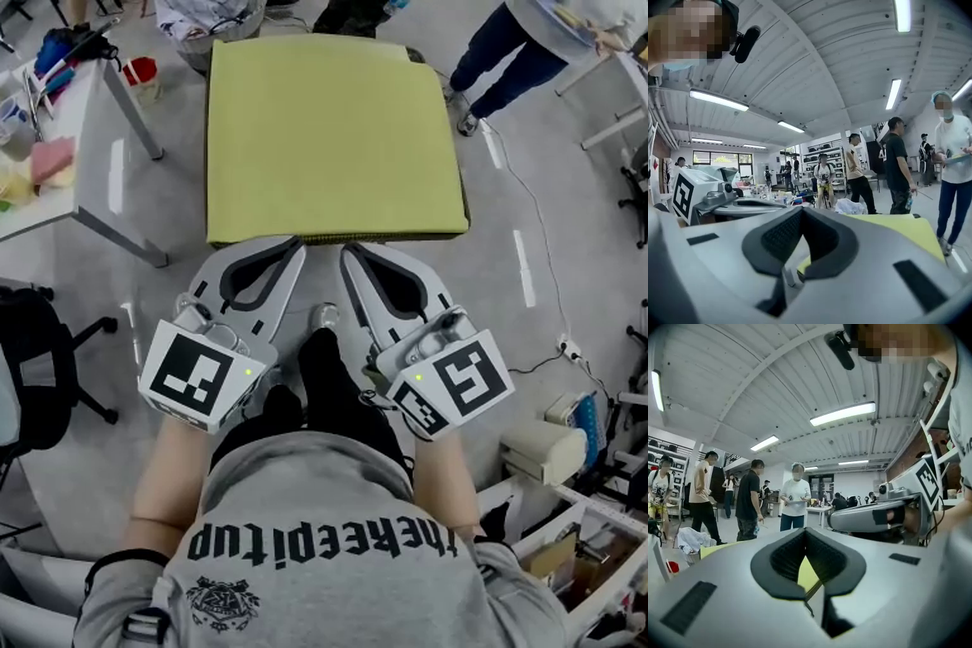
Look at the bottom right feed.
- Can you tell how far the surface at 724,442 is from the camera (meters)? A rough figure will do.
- 2.59 m.
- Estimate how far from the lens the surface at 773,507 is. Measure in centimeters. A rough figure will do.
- 402 cm.
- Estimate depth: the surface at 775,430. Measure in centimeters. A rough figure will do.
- 234 cm.
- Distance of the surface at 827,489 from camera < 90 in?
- No.
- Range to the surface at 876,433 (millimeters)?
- 2226 mm.
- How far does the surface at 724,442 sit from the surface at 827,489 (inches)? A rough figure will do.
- 209 in.
